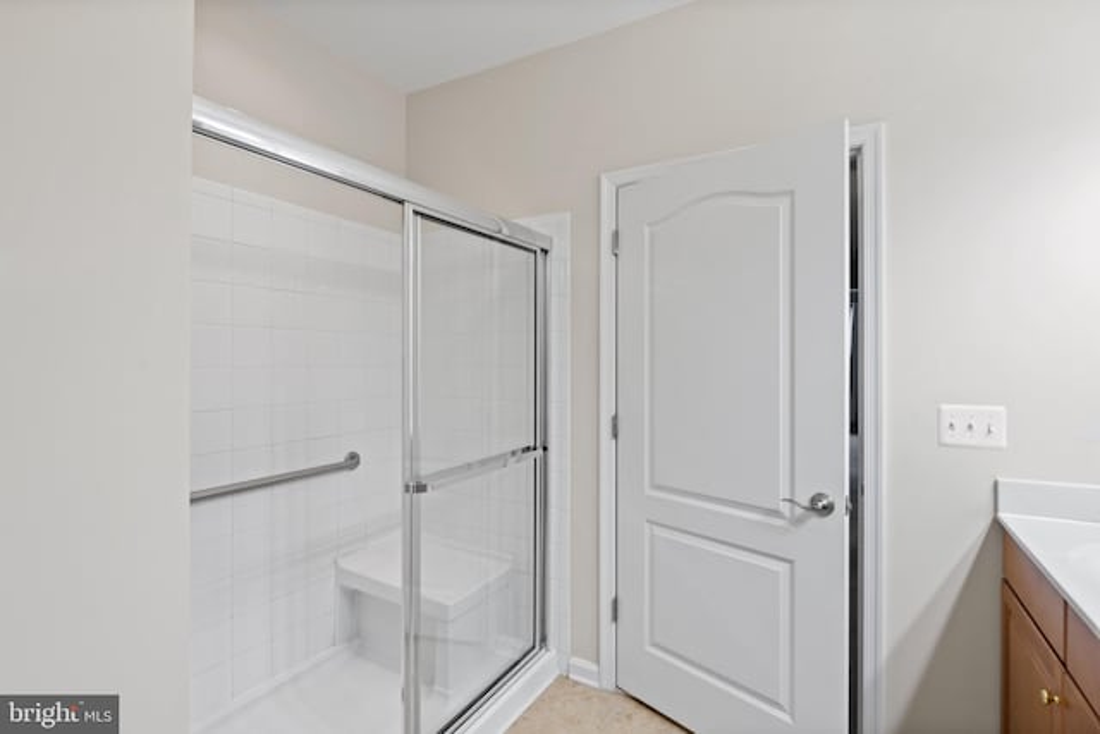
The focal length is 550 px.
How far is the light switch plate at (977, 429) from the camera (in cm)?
157.8
